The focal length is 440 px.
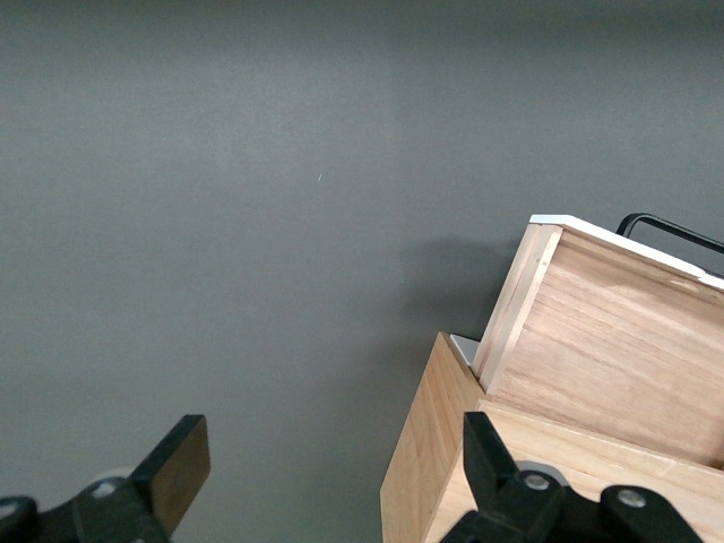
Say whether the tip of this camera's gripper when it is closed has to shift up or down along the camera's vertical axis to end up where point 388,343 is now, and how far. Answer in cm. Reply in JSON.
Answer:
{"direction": "down", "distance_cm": 2.8}

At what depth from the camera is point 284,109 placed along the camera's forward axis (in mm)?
537

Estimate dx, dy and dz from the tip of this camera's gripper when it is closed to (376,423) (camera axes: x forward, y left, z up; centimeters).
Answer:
(45.4, -2.5, -14.6)

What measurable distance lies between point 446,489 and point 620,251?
0.897ft

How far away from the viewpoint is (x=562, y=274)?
18.37 inches

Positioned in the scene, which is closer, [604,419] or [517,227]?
[604,419]

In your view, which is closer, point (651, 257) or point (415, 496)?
point (651, 257)

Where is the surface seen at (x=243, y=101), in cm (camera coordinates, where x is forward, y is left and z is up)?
(53.5, 14.9, 21.5)

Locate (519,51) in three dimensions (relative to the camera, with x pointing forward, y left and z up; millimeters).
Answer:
(527, -187, 272)

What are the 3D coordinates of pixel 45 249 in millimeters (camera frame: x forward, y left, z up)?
(568, 418, 35)

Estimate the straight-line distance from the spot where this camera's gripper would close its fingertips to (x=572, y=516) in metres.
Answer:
0.087

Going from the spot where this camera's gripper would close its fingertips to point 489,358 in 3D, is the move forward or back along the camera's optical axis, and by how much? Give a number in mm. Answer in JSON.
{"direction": "forward", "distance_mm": 273}

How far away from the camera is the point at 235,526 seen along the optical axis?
25.52 inches

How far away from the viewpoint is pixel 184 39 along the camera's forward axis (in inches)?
20.52

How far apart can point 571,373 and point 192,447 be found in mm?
450

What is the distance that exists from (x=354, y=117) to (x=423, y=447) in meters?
0.402

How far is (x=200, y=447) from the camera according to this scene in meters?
0.145

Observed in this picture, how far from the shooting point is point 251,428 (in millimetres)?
618

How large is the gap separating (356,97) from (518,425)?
0.408 meters

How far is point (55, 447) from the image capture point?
62.2 centimetres

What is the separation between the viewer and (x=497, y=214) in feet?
1.848

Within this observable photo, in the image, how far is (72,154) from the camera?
21.48 inches

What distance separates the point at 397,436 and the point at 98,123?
1.860ft

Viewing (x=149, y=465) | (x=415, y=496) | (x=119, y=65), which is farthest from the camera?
(x=119, y=65)

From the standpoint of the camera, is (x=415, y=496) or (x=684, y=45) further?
(x=684, y=45)

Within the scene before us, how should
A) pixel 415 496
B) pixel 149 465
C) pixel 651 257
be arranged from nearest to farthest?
1. pixel 149 465
2. pixel 651 257
3. pixel 415 496

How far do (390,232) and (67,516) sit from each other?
0.489 meters
